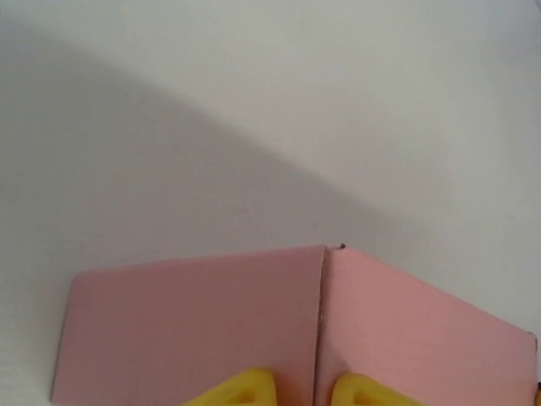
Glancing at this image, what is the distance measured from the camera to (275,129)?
22.9 centimetres

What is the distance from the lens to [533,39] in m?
0.601

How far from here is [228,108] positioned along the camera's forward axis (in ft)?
0.684

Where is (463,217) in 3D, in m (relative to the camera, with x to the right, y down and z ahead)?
(0.159, 0.012, 0.384)

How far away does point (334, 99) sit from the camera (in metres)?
0.266

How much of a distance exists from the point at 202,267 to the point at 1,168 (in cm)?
7.4

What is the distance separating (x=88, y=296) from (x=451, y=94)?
0.336 m

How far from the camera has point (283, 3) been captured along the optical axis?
9.51 inches

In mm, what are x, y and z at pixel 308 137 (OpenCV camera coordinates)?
(20, -33, 246)

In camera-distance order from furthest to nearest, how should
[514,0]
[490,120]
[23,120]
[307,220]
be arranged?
1. [514,0]
2. [490,120]
3. [307,220]
4. [23,120]

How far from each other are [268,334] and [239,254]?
0.019 metres

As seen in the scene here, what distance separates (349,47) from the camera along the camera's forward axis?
281mm

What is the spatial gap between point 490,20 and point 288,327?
49.5 cm

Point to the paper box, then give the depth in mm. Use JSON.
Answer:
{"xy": [197, 318], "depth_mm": 106}

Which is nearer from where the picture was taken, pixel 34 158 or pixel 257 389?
pixel 257 389

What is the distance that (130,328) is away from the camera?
123 mm

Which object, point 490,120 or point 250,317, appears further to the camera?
point 490,120

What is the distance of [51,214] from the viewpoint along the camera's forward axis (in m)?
0.151
